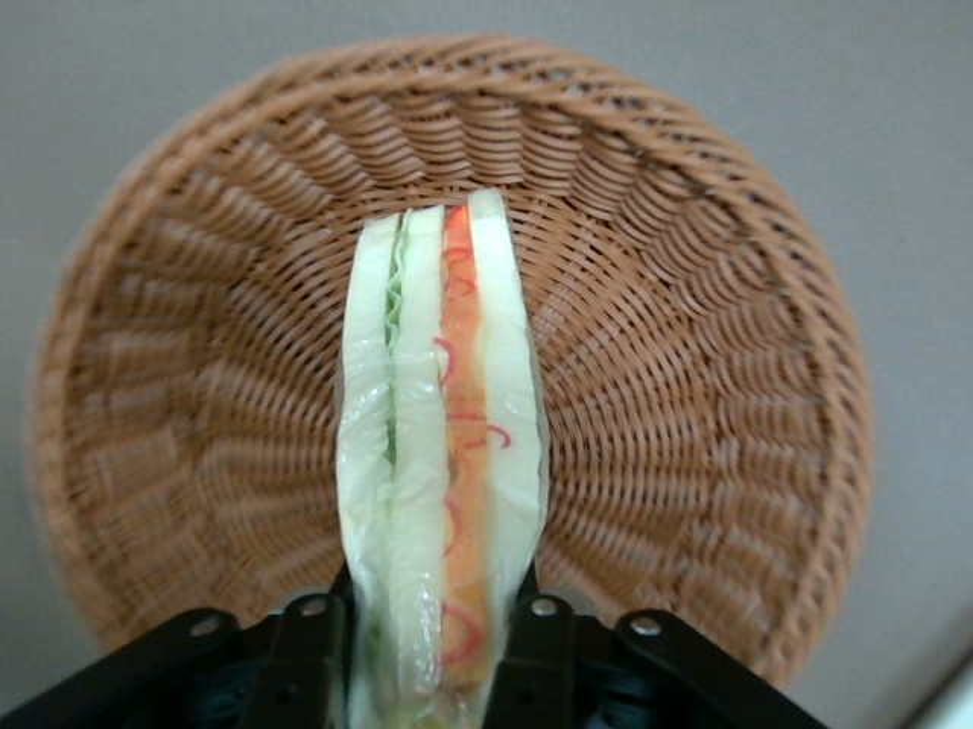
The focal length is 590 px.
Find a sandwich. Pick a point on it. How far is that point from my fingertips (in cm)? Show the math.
Where the fingertips would meet: at (446, 561), depth ≈ 16.3 cm
Sandwich: at (441, 456), depth ≈ 13.8 cm
Forward = object depth − fingertip depth = 13.8 − 16.3 = -2.5 cm
Right of the fingertips ≈ 0.1 cm
Down from the fingertips ≈ -3.3 cm
Total distance = √(forward² + right² + down²) = √((-2.5)² + 0.1² + (-3.3)²) = 4.1 cm
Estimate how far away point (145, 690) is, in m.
0.093
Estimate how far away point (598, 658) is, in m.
0.108
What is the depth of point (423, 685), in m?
0.121
